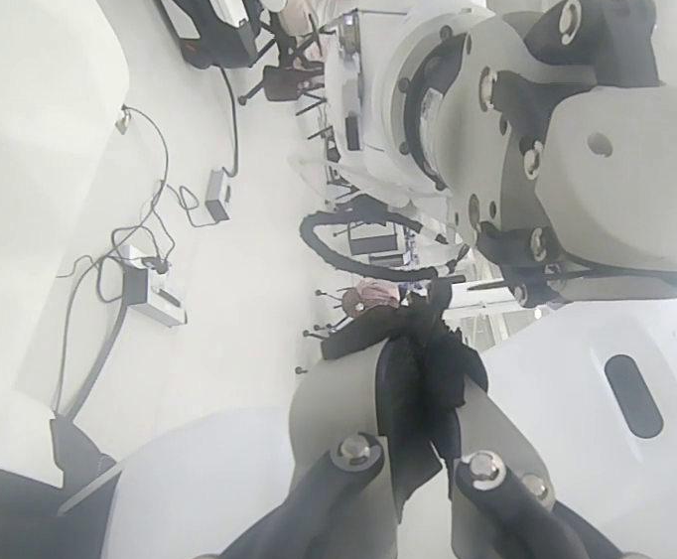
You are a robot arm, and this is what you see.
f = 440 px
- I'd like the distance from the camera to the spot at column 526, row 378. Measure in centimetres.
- 34.8 centimetres.
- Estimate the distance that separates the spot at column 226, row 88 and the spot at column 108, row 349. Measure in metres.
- The distance is about 2.060 metres.
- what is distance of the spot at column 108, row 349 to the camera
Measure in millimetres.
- It's roughly 1570 millimetres from the lens.
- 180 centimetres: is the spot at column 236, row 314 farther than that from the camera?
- Yes.
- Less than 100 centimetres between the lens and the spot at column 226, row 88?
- No.
